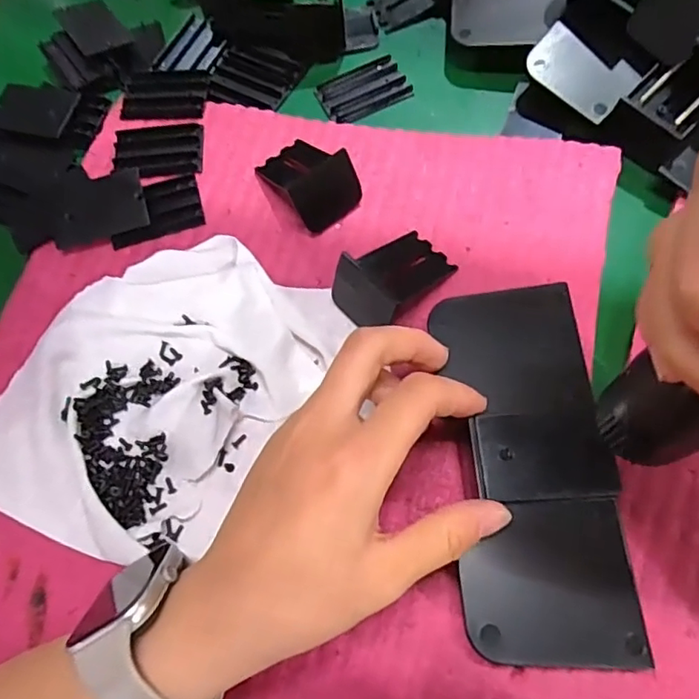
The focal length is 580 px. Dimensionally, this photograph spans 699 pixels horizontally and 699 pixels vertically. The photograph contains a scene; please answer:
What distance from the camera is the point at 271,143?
0.35 metres

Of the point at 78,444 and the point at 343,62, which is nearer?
the point at 78,444

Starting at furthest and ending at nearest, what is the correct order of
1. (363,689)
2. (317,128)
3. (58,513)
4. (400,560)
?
(317,128)
(58,513)
(363,689)
(400,560)

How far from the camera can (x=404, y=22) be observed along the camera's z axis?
1.255 ft

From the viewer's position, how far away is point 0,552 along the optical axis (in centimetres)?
27.6

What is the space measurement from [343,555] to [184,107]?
29.1 cm

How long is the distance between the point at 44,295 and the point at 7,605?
0.519 ft

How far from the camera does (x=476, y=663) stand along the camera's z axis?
0.794ft

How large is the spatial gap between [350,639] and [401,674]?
0.99 inches

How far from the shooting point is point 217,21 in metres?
0.39

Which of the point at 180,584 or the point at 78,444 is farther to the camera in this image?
the point at 78,444

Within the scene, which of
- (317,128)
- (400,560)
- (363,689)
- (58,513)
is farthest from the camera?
(317,128)

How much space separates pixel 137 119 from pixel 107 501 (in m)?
0.23

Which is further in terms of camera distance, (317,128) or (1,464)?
(317,128)

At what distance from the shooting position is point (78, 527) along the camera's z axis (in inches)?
10.65

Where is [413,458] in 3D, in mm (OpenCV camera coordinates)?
(30, 52, 274)

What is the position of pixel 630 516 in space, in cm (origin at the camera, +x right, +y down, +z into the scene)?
(12.5, 7.4, 25.7)

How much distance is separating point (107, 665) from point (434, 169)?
28.4 cm

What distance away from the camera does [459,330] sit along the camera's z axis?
0.915 feet

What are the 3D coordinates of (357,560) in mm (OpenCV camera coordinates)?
(3, 75, 206)

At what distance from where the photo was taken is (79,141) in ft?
1.18

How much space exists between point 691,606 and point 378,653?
0.435ft

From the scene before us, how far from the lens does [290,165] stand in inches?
13.02
